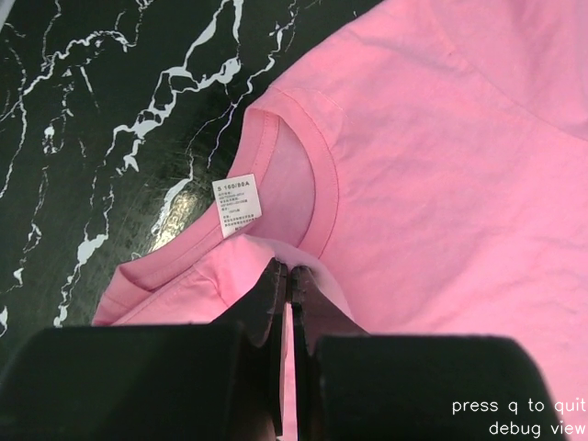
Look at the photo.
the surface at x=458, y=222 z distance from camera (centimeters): 28.3
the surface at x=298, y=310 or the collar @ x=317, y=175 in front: surface at x=298, y=310
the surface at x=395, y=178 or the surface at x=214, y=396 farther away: surface at x=395, y=178
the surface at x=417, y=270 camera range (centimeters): 28.4
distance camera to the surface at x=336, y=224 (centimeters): 27.3
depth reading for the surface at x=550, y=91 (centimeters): 27.7
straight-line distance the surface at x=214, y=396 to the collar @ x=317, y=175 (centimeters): 24.0
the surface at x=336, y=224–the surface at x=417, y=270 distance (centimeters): 7.6
